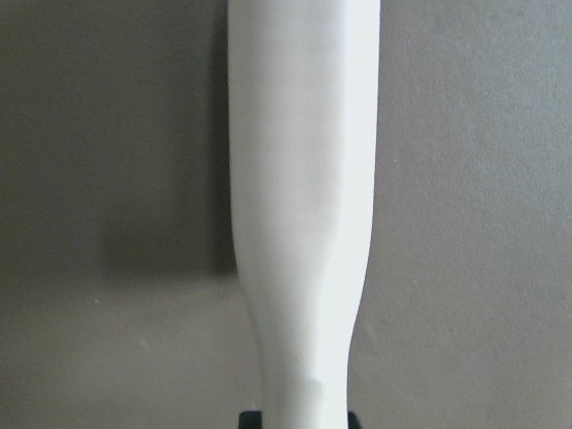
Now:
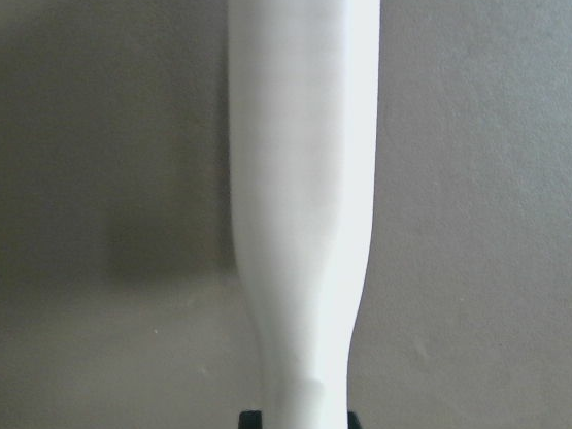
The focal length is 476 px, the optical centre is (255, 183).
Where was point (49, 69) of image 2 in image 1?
out of view
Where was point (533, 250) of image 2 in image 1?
[490, 234]
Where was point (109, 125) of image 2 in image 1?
[58, 80]
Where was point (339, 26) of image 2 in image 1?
moved
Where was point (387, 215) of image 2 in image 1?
hidden
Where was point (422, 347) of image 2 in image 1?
[371, 328]
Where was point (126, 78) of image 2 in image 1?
[78, 31]
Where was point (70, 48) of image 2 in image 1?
out of view
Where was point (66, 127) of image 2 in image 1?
[12, 79]
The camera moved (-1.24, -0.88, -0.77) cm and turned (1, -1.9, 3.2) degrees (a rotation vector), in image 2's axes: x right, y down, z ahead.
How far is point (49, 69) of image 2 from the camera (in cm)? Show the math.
Same point in image 1: out of view, so can't triangulate
Depth ≈ 19.4 cm
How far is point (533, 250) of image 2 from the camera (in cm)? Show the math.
Same point in image 1: (490, 234)
Lens distortion: small
With the camera's turn undone = (490, 234) rotated by (-1, 1.9, -3.2) degrees = (513, 229)
Shift in y = 229 - 250 = -21 px
Pixels from centre = 229 - 183 = 46 px
Depth = (focal length × move down - pixels from centre × move ahead) / shift = (476 × (-0.88) - 46 × (-0.77)) / (-21) = (-418.88 - (-35.42)) / (-21) = -383.46 / (-21) = 18.3 cm
